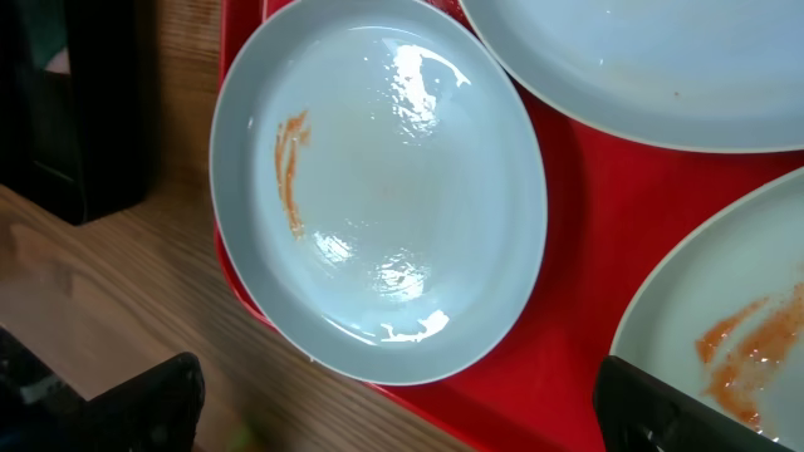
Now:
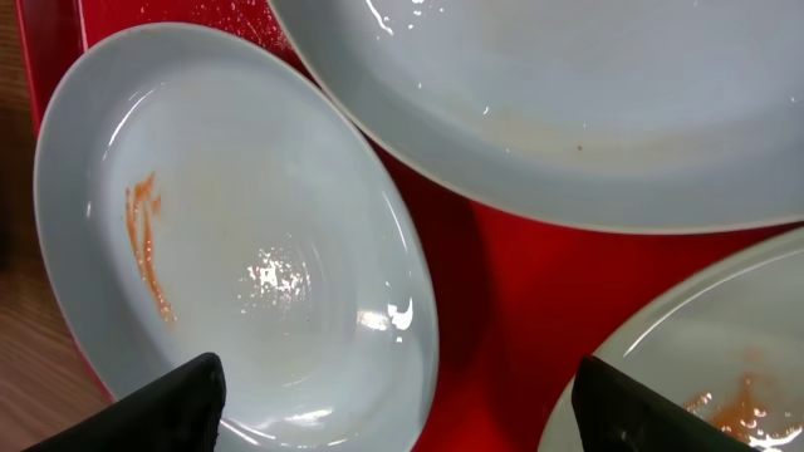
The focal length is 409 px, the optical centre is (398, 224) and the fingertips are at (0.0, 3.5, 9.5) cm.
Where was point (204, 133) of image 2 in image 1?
[356, 79]
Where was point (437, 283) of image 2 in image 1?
[549, 209]
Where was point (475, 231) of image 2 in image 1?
[575, 146]
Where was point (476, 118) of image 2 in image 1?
[593, 67]
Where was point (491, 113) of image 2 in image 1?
[605, 64]
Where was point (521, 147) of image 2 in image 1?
[627, 90]
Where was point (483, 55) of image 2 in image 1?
[605, 20]
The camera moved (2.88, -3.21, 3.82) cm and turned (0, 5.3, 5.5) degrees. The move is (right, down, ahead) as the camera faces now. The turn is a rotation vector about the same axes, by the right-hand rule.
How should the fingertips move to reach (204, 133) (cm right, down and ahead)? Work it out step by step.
Same point in image 1: (356, 79)
Lens distortion: small
With the camera's turn undone = (356, 79) rotated by (0, -5.3, -5.5) degrees = (303, 83)
Parallax in x = 303 - 204 = 99 px
Pixels from centre = 303 - 398 = -95 px
Depth = (focal length * move right - pixels from centre * move ahead) / parallax = (409 * 2.88 - (-95) * 3.82) / 99 = (1177.92 - (-362.9)) / 99 = 1540.82 / 99 = 15.6 cm
Right of the camera = (x - centre x) * depth / focal length = (204 - 398) * 15.6 / 409 = -7.4 cm
Down from the camera = (y - centre y) * depth / focal length = (133 - 224) * 15.6 / 409 = -3.5 cm
From the fingertips = (right, down, depth) - fingertips = (-7.4, -3.5, 15.6) - (0.0, 3.5, 9.5) = (-7.4, -7.0, 6.1) cm
Between the fingers? no
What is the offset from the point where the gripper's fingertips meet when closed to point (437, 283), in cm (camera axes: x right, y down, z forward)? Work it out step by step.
Same point in image 1: (549, 209)
Lens distortion: small
With the camera's turn undone = (549, 209) rotated by (0, -5.3, -5.5) degrees = (505, 197)
Parallax in y = 197 - 283 = -86 px
Pixels from centre = 197 - 224 = -27 px
Depth = (focal length * move down - pixels from centre * move ahead) / parallax = (409 * (-3.21) - (-27) * 3.82) / (-86) = (-1312.89 - (-103.14)) / (-86) = -1209.75 / (-86) = 14.1 cm
Right of the camera = (x - centre x) * depth / focal length = (437 - 398) * 14.1 / 409 = 1.3 cm
Down from the camera = (y - centre y) * depth / focal length = (283 - 224) * 14.1 / 409 = 2.0 cm
From the fingertips = (right, down, depth) - fingertips = (1.3, 2.0, 14.1) - (0.0, 3.5, 9.5) = (1.3, -1.5, 4.6) cm
Between the fingers? no
